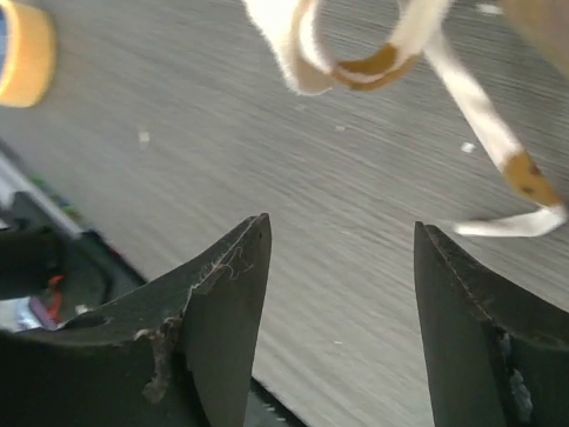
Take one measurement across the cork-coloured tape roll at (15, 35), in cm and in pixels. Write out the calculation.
Real span ~ 10.5 cm
Edges: (10, 107), (19, 1)
Span in the image = sqrt((19 - 10)**2 + (107 - 1)**2) = 106 px
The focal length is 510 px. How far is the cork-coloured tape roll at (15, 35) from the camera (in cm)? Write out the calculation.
Depth = focal length * real span / span in the image = 510 * 10.5 / 106 = 50.5 cm
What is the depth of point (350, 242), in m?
0.294
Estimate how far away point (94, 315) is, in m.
0.080
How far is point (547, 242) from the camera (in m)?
0.232
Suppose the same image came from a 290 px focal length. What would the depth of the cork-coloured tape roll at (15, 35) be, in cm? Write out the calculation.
Depth = focal length * real span / span in the image = 290 * 10.5 / 106 = 28.7 cm
